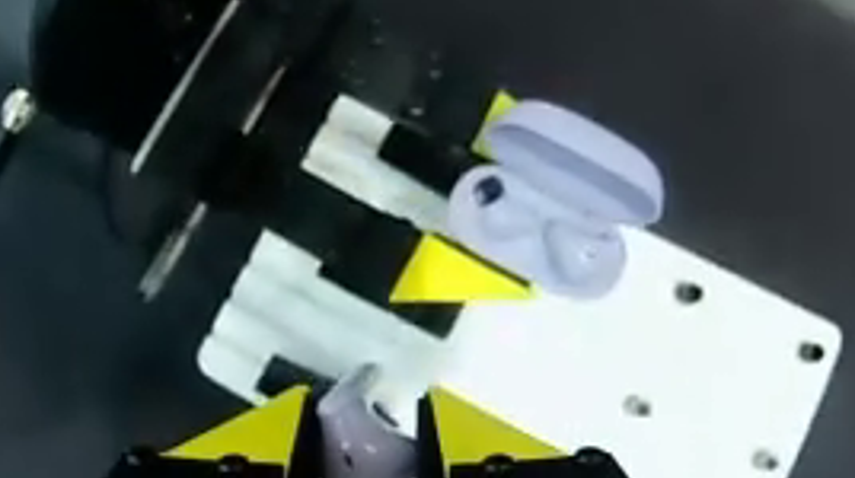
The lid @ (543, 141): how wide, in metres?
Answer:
0.022 m.
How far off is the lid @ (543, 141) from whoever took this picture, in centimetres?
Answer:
16.0 cm.
